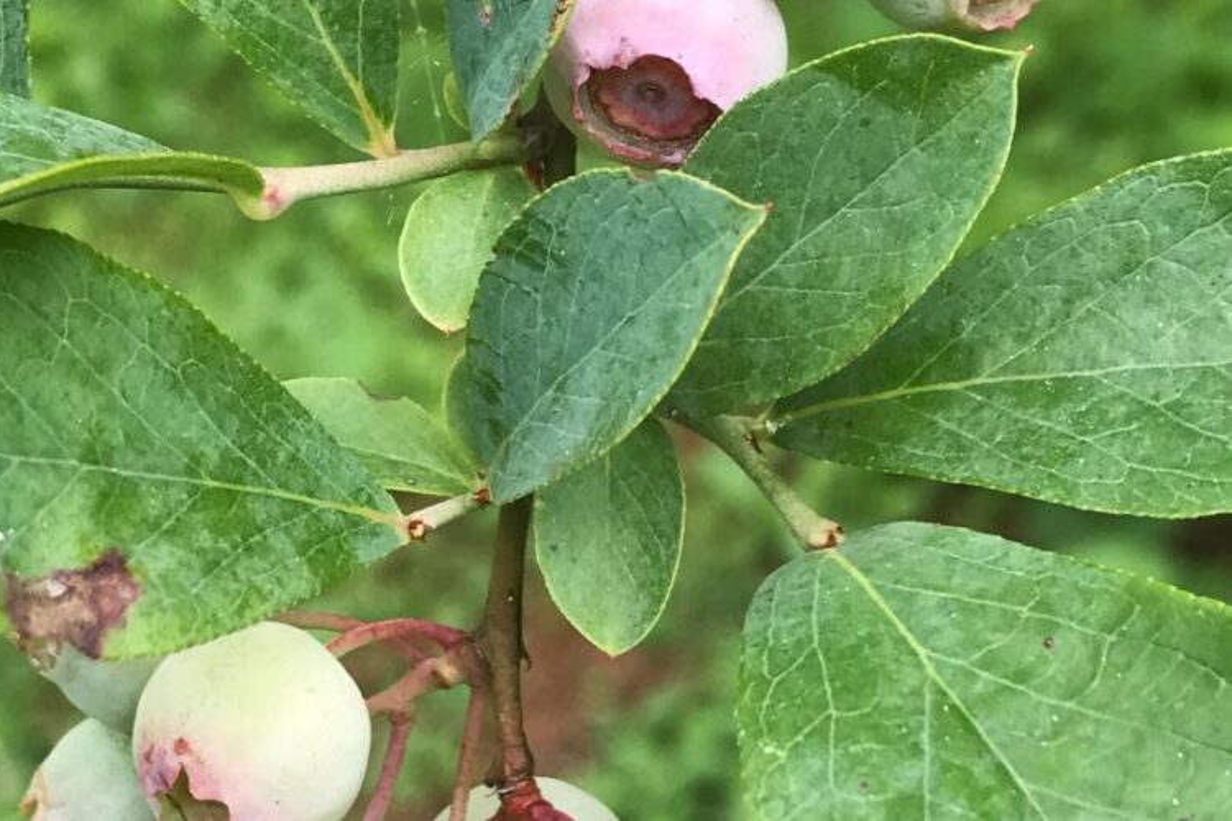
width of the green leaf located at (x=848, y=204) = 1.5 centimeters
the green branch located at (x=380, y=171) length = 1.8 centimeters
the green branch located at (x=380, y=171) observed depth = 15.6 centimeters
